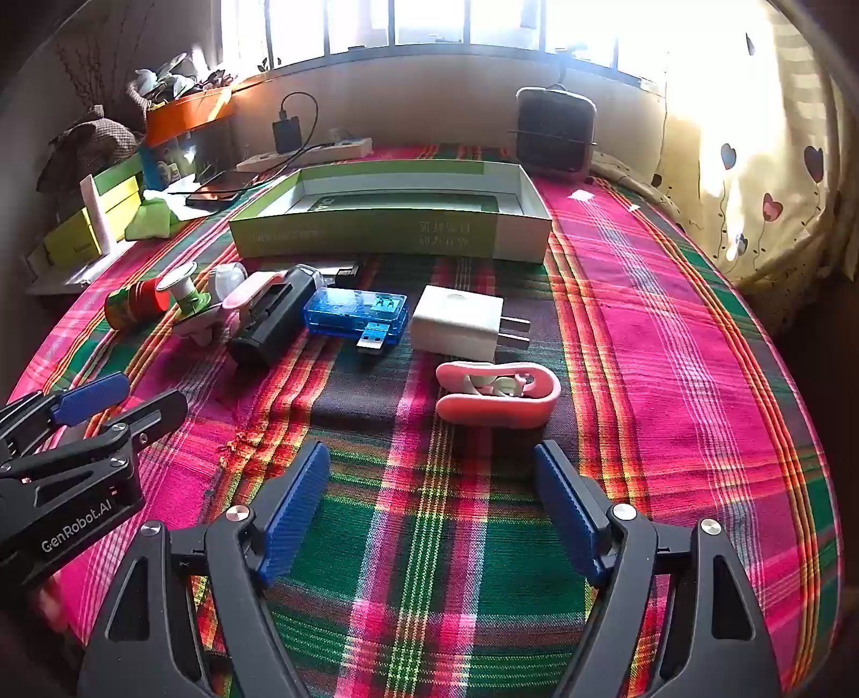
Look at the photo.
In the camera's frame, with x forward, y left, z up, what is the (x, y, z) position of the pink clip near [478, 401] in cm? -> [12.2, -1.9, -1.5]
